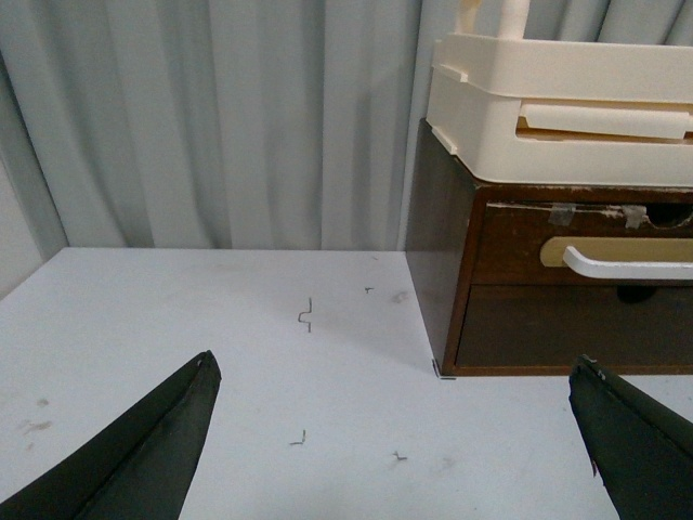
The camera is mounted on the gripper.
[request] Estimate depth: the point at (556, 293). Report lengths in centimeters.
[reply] Estimated at 40.4 centimeters.
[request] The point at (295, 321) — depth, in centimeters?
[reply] 54.7 centimeters.
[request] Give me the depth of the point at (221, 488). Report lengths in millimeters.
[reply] Roughly 351 millimeters.
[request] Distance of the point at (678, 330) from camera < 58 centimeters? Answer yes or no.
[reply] Yes.
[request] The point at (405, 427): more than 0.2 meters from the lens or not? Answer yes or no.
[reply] Yes.
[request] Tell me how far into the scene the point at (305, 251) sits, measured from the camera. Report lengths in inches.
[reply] Depth: 27.5 inches.
